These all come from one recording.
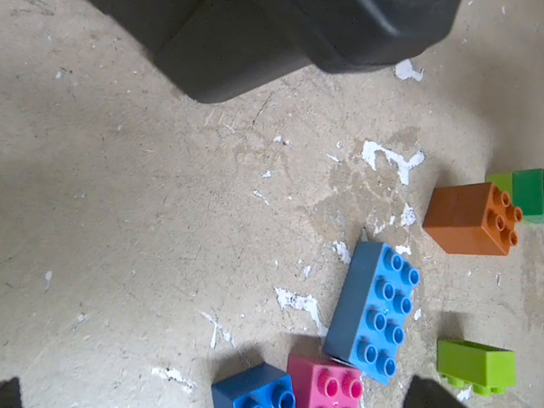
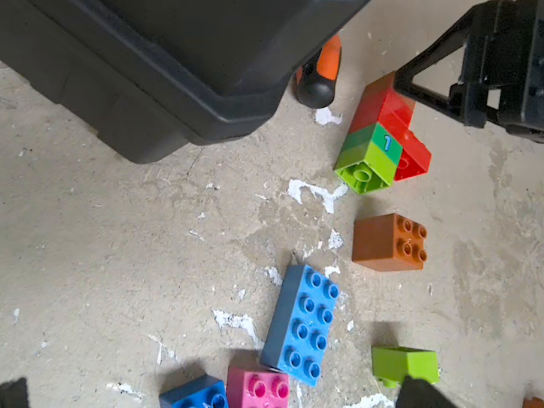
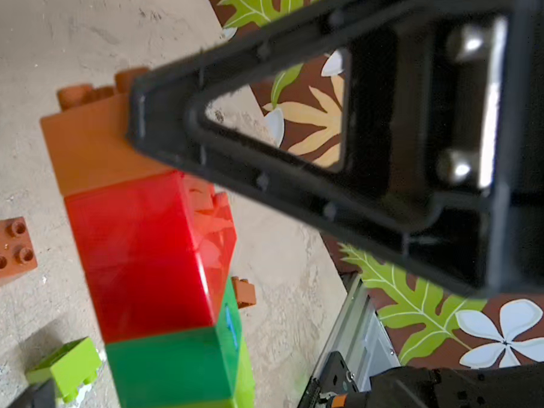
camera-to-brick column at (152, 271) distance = 9.8 cm
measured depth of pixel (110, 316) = 10.1 cm
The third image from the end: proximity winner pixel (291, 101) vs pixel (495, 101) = pixel (291, 101)
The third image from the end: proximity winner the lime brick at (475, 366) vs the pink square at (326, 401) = the pink square
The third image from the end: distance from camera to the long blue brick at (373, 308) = 22.7 cm
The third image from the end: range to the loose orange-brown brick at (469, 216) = 26.9 cm
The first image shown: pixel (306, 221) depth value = 22.9 cm
